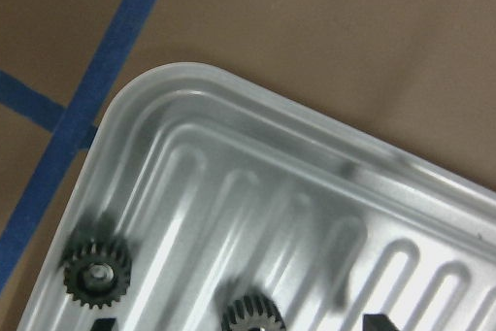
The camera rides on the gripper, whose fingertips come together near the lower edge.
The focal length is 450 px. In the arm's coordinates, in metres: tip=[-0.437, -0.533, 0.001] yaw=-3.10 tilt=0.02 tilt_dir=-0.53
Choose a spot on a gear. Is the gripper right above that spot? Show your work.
Gear: pixel (253, 325)
Spot straight below the gripper: (238, 330)
Error right in the picture ≈ 0.004 m
Error up in the picture ≈ 0.007 m
Picture right, in the arm's axes = (cos(yaw), sin(yaw)) = (cos(-3.10), sin(-3.10)) = (-0.999, -0.042)
Picture up, in the arm's axes = (-sin(yaw), cos(yaw)) = (0.042, -0.999)
Move = error right · picture right + error up · picture up = 0.004 · (-0.999, -0.042) + 0.007 · (0.042, -0.999) = (-0.004, -0.007) m
New position = tip + move = (-0.437, -0.533) + (-0.004, -0.007) = (-0.441, -0.540) m
Length of the move = √((-0.004)² + (-0.007)²) = 0.008 m
Lined up (within 0.02 m)? 0.008 < 0.02, so yes
